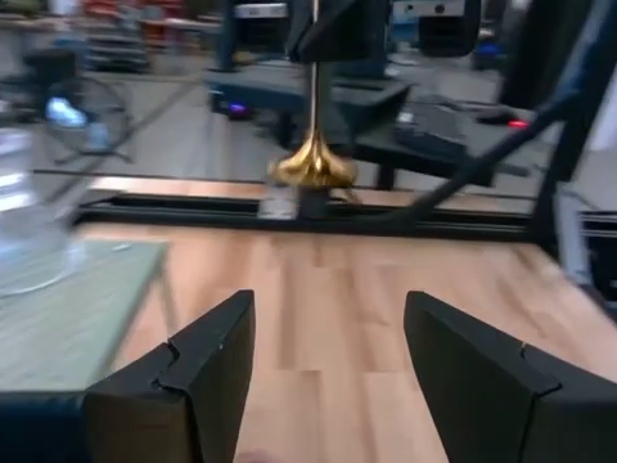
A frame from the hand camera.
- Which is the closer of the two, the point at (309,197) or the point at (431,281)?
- The point at (431,281)
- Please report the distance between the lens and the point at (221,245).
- About 60.9 centimetres
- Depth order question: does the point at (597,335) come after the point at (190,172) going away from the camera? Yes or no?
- No
